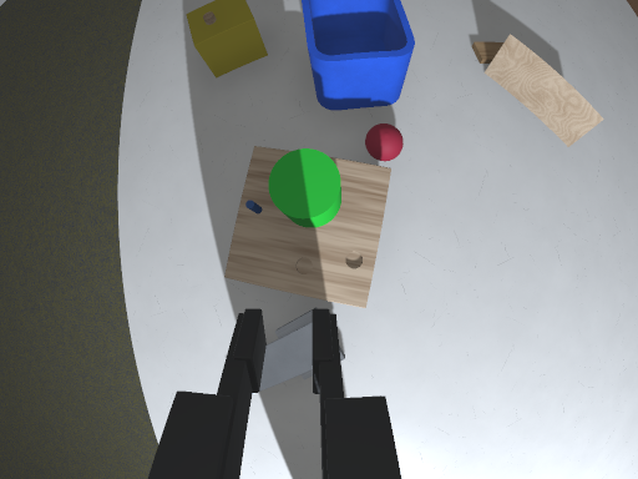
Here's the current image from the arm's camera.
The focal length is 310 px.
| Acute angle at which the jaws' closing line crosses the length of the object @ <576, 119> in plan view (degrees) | 40° |
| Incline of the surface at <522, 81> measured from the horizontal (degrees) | 76° |
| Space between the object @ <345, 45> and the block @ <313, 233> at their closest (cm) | 8.1 cm |
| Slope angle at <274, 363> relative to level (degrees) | 13° |
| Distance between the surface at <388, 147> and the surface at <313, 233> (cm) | 11.6 cm |
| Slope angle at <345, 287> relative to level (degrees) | 0° |
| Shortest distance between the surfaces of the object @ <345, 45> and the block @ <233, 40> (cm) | 5.5 cm |
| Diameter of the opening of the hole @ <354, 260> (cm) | 1.4 cm |
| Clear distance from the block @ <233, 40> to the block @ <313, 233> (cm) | 15.2 cm |
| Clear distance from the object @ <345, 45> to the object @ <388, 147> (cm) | 3.3 cm |
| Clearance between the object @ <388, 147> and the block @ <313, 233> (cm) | 2.4 cm |
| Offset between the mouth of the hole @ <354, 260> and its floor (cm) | 0.4 cm |
